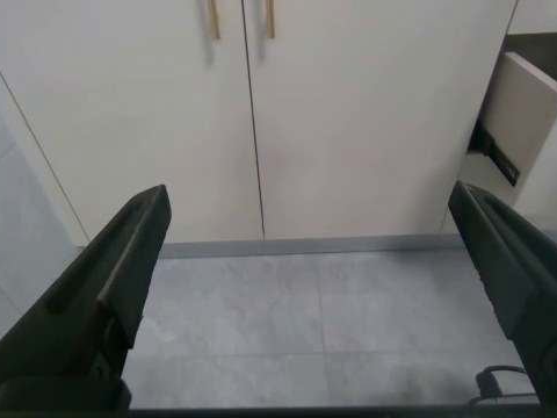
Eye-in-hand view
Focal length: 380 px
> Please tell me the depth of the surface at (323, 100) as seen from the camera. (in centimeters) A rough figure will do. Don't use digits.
sixty-six centimetres
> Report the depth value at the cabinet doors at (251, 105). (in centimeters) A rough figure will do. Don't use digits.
sixty-six centimetres
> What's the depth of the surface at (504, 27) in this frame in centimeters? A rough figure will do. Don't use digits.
fifty-eight centimetres
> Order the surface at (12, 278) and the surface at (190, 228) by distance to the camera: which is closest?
the surface at (12, 278)
